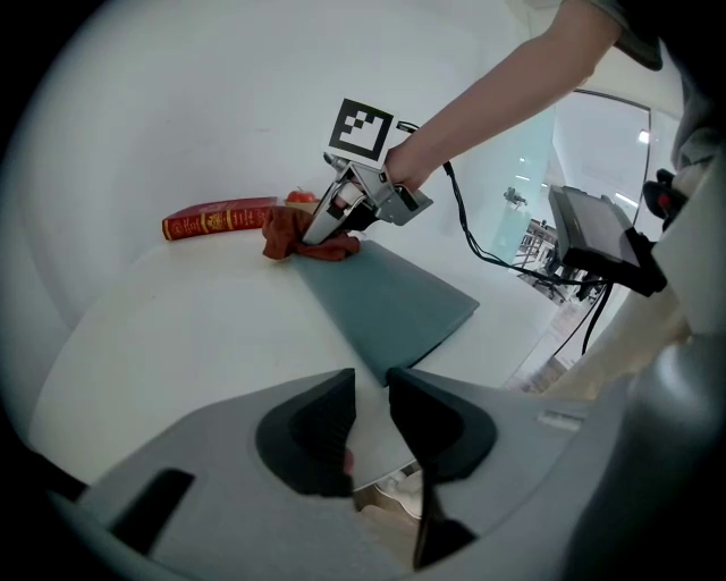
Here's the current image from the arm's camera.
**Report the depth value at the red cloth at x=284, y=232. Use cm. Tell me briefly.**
Somewhere near 21.0 cm.

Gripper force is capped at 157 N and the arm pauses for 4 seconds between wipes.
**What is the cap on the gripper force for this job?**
The gripper force is capped at 157 N.

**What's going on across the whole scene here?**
Someone's arm reaches in from the upper right, working a gripper that holds a rumpled cloth on a white table. A thick red book and a flat teal item lie on the table, and a screen-like device with cables is on the right. Another gripper's jaws fill the bottom of the view.

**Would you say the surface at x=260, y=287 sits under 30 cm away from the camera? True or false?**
True

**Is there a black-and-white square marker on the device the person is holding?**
Yes, there is one on top of the device.

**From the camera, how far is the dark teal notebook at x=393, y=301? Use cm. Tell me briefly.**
Approximately 17.0 cm.

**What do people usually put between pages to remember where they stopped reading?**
A bookmark

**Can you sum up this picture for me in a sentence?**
A person uses a hand-held gripper to hold a reddish-brown cloth over a white table, seen from above another gripper's black-tipped jaws.

